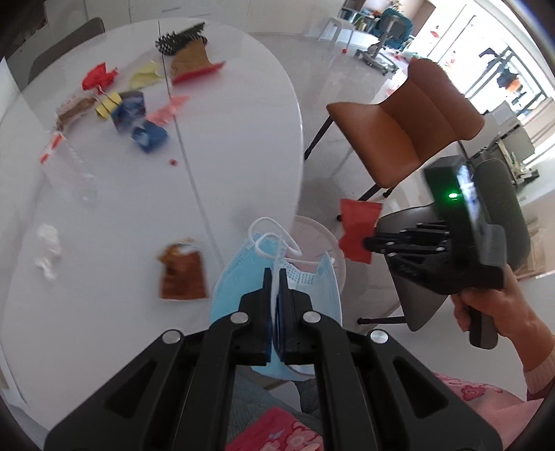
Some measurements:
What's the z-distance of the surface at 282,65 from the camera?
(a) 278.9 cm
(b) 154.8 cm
(b) 154.8 cm
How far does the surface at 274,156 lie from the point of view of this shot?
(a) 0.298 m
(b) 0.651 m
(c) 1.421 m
(a) 0.298 m
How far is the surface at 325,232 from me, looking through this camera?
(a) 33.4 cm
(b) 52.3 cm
(b) 52.3 cm
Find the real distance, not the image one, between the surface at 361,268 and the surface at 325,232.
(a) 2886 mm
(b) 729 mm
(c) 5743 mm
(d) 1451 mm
(b) 729 mm
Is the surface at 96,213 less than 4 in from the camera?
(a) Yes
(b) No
(b) No
